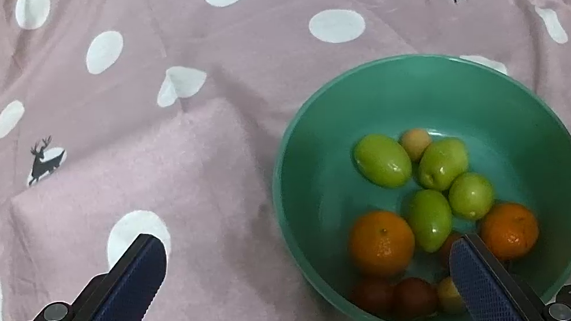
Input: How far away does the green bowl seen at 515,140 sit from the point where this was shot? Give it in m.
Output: Around 0.253 m
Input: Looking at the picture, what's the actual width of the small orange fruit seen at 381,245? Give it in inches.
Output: Around 1.7 in
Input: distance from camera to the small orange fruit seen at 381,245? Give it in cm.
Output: Around 21.5 cm
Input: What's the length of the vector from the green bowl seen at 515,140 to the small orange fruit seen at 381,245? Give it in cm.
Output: Around 14.3 cm
